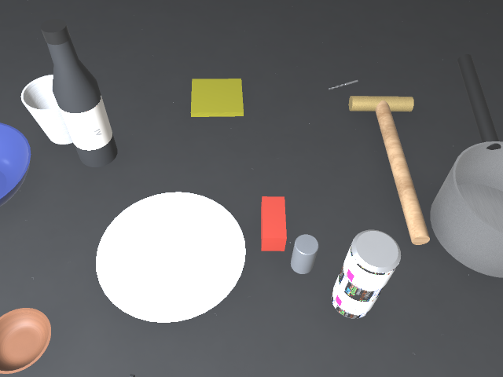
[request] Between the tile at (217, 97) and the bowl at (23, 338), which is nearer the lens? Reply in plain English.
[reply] The bowl is nearer.
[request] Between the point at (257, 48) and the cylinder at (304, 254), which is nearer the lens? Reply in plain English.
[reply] The cylinder at (304, 254) is nearer.
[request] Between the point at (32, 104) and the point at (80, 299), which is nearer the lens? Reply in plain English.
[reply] The point at (80, 299) is nearer.
